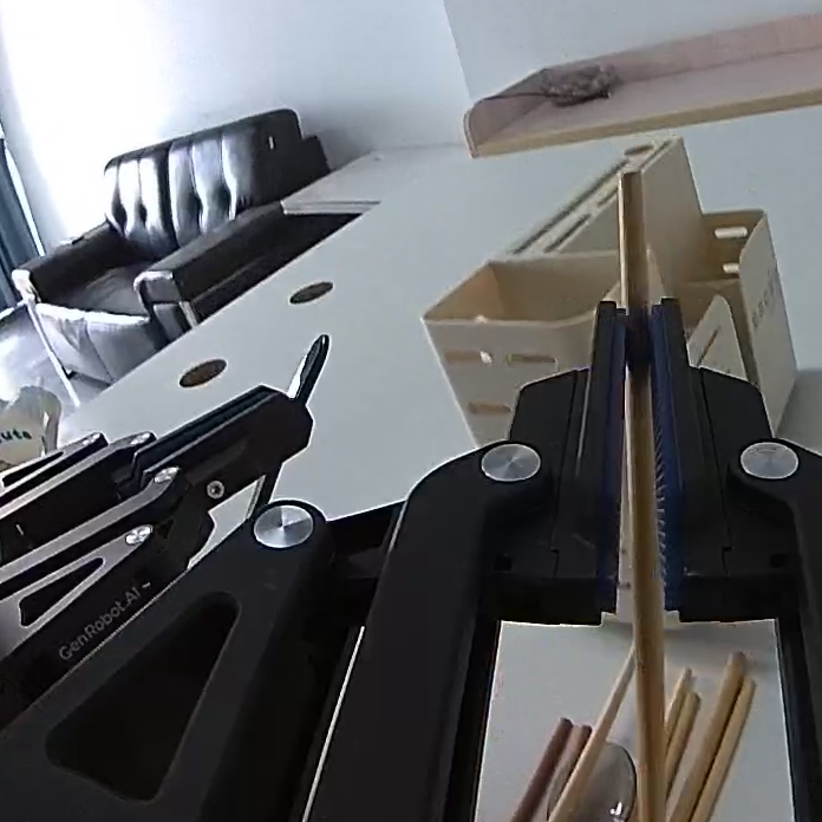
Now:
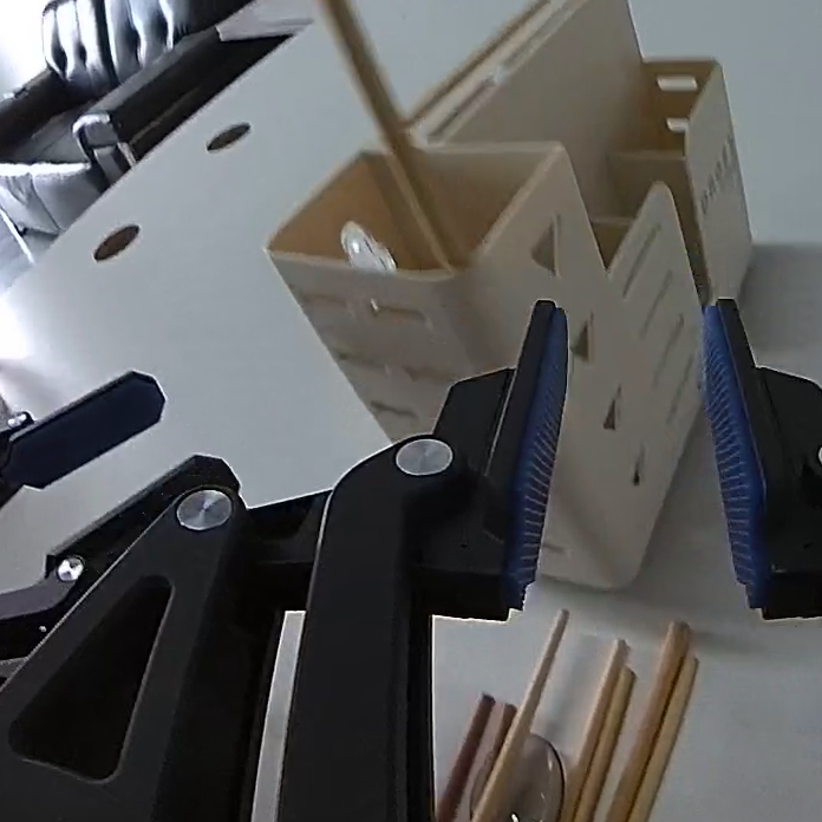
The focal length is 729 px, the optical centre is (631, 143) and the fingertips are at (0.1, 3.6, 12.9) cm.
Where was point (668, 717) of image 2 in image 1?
[727, 734]
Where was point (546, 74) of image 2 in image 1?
[628, 216]
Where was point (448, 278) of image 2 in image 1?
[572, 329]
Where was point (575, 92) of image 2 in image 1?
[651, 234]
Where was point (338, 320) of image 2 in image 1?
[476, 375]
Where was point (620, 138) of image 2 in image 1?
[686, 274]
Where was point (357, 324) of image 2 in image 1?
[493, 375]
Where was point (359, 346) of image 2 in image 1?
[494, 395]
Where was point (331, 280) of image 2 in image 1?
[477, 337]
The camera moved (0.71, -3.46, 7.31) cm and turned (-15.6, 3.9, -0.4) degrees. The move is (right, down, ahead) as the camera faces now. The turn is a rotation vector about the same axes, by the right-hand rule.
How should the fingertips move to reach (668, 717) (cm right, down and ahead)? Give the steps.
Match in image 1: (727, 734)
Lens distortion: significant, but it mostly cancels in the depth
With the camera's turn undone = (727, 734) rotated by (15.6, -3.9, 0.4) degrees = (663, 457)
Parallax in y = 457 - 717 = -260 px
Pixels from centre = 457 - 143 = 314 px
Depth = (focal length * move down - pixels from centre * move ahead) / parallax = (729 * (-3.46) - 314 * 7.31) / (-260) = (-2522.34 - 2295.34) / (-260) = -4817.68 / (-260) = 18.5 cm
Right of the camera ≈ 1.2 cm
Down from the camera ≈ 19.0 cm
Offset = (right, down, depth) - fingertips = (1.2, 19.0, 18.5) - (0.1, 3.6, 12.9) = (1.1, 15.4, 5.6) cm
Would closing now pinch that exact spot? no
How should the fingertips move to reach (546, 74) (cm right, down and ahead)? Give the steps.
Match in image 1: (628, 216)
Lens distortion: small
With the camera's turn undone = (628, 216) rotated by (15.6, -3.9, 0.4) degrees = (578, 16)
Parallax in y = 16 - 74 = -58 px
Pixels from centre = 16 - 143 = -127 px
Depth = (focal length * move down - pixels from centre * move ahead) / parallax = (729 * (-3.46) - (-127) * 7.31) / (-58) = (-2522.34 - (-928.37)) / (-58) = -1593.97 / (-58) = 27.5 cm
Right of the camera = (x - centre x) * depth / focal length = (546 - 631) * 27.5 / 729 = -3.2 cm
Down from the camera = (y - centre y) * depth / focal length = (74 - 143) * 27.5 / 729 = -2.6 cm
Offset = (right, down, depth) - fingertips = (-3.2, -2.6, 27.5) - (0.1, 3.6, 12.9) = (-3.3, -6.2, 14.6) cm
Would closing now pinch that exact spot? no
